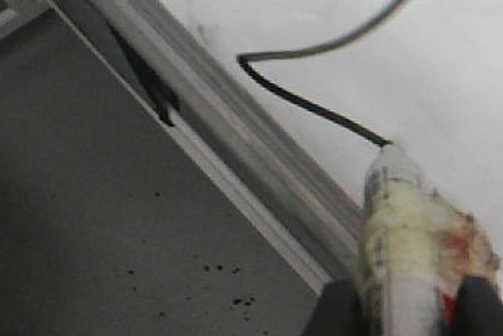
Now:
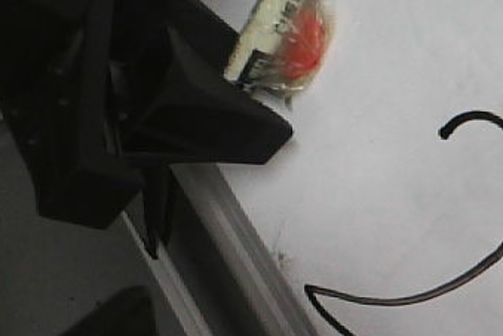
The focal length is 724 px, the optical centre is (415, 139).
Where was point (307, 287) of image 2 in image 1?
[240, 57]
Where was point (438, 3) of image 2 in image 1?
out of view
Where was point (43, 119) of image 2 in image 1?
moved
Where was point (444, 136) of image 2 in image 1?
out of view
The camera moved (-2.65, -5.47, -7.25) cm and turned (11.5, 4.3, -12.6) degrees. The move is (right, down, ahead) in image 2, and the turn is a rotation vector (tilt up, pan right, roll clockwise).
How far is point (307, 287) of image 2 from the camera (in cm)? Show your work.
In image 1: (240, 57)
Lens distortion: small
Without the rotation = (240, 57) rotated by (-11.5, -4.3, 12.6) degrees = (190, 159)
Shift in y = 159 - 287 = -128 px
Pixels from centre = 159 - 139 = 20 px
Depth = (focal length * move down - pixels from centre * move ahead) / shift = (724 * (-5.47) - 20 * (-7.25)) / (-128) = (-3960.28 - (-145)) / (-128) = -3815.28 / (-128) = 29.8 cm
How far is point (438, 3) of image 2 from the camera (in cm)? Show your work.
In image 1: out of view, so can't triangulate
Depth ≈ 26.8 cm
